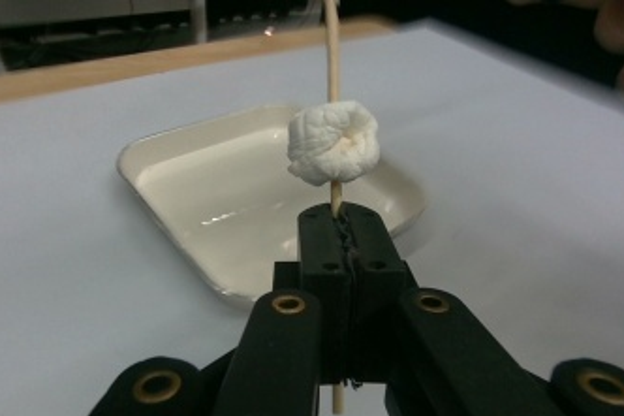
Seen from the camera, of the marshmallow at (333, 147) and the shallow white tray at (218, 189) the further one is the shallow white tray.
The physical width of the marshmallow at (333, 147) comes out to 2.5 cm.
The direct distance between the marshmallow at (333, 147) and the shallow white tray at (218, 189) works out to 15.3 cm.
